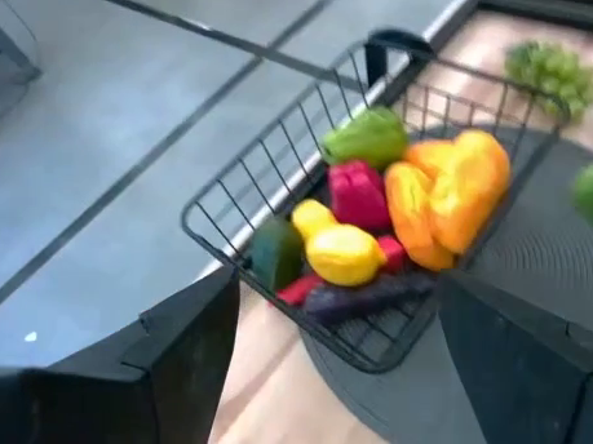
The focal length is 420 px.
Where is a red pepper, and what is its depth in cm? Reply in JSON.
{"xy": [355, 183], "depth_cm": 41.2}
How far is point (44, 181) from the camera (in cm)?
196.8
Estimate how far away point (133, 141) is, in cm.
199.3
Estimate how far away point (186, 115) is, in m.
2.01
